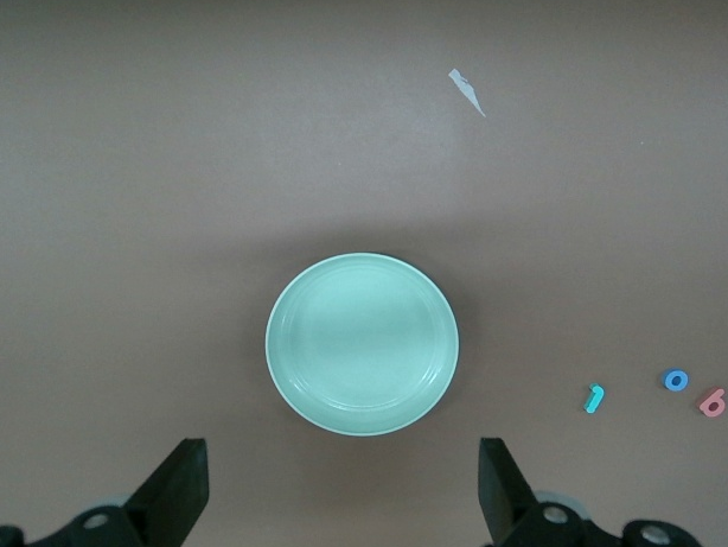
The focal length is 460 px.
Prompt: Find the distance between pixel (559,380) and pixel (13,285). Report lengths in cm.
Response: approx. 60 centimeters

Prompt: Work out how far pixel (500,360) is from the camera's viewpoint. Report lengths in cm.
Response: approx. 50 centimeters

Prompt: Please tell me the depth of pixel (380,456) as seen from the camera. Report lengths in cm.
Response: approx. 53 centimeters

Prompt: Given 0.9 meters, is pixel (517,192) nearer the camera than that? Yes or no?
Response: yes

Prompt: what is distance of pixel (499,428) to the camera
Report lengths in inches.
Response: approx. 20 inches

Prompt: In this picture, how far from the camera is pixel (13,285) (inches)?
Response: approx. 19 inches

